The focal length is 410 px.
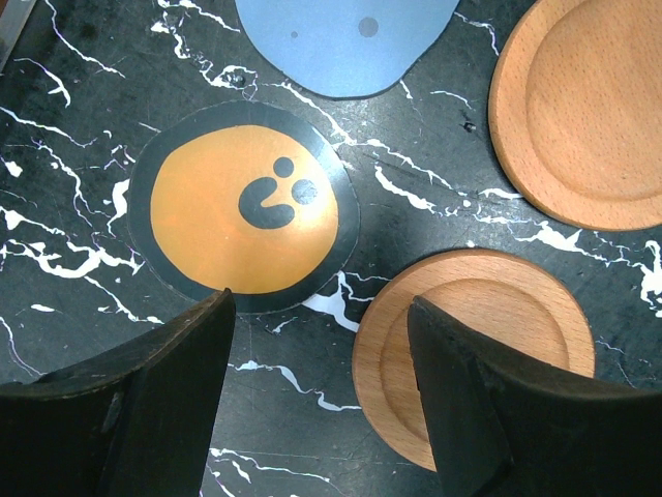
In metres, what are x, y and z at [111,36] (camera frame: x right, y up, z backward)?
(-0.082, 0.082, -0.154)

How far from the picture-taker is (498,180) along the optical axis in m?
0.15

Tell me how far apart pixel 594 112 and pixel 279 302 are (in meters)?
0.13

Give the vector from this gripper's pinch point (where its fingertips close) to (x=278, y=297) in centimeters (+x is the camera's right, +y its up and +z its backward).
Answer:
(-1.6, 0.0, -1.3)

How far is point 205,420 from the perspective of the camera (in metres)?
0.12

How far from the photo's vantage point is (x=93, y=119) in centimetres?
16.0

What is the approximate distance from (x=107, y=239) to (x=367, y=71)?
123 mm

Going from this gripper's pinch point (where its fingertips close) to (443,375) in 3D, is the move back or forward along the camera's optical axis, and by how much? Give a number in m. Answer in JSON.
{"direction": "back", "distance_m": 0.046}

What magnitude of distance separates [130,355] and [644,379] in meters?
0.18

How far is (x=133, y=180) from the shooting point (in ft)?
0.53

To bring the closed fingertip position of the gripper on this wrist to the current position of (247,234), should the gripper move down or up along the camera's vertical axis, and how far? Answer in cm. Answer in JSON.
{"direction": "up", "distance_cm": 2.5}

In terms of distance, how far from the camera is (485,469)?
0.08 metres

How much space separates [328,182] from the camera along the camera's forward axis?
6.07 inches

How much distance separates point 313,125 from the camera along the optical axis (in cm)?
15.3

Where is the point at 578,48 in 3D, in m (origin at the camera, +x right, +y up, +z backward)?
(0.086, 0.068, -0.135)

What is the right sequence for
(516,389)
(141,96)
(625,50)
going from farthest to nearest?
(141,96) > (625,50) > (516,389)

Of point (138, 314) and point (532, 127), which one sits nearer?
point (532, 127)

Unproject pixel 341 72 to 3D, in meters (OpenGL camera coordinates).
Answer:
(0.007, 0.065, -0.147)

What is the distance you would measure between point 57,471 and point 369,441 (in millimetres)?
134

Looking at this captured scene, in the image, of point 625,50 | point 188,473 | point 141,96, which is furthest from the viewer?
point 141,96

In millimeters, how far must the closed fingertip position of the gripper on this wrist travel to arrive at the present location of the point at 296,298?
15

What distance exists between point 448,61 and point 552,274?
0.09 meters

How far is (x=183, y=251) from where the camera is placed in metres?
0.16

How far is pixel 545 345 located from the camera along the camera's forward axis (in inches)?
5.89

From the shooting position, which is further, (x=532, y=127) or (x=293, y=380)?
(x=293, y=380)

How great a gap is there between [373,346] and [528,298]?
59 millimetres
